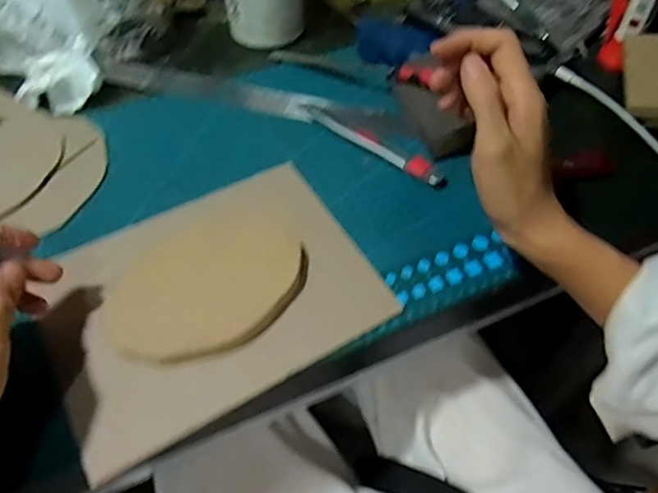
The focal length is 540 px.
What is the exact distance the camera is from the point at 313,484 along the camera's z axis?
0.439 metres

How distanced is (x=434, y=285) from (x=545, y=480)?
0.630 ft

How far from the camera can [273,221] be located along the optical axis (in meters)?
0.404

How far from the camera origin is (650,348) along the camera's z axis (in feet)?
1.033

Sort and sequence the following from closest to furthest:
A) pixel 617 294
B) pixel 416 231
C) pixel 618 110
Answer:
pixel 617 294 < pixel 416 231 < pixel 618 110

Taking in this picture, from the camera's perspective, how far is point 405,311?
1.182 feet

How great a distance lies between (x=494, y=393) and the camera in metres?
0.450

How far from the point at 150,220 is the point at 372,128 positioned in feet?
0.623

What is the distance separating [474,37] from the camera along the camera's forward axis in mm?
327

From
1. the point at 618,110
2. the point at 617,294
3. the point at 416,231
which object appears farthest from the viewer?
the point at 618,110

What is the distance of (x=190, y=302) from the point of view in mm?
363

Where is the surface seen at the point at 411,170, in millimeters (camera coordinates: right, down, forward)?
(66, -61, 431)

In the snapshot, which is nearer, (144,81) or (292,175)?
(292,175)

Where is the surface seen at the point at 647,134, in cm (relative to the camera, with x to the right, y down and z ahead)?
(26.1, -9.2, 42.6)

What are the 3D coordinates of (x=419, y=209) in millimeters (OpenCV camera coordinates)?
(70, -28, 415)

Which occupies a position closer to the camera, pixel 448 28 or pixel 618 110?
pixel 618 110

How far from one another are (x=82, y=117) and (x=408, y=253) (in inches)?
11.94

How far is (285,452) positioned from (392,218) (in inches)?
8.14

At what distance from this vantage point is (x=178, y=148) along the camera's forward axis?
454mm

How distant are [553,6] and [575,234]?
361 millimetres

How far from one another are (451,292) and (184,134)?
25.7 cm

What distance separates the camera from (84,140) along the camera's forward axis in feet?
1.507

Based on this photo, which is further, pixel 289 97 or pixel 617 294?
pixel 289 97
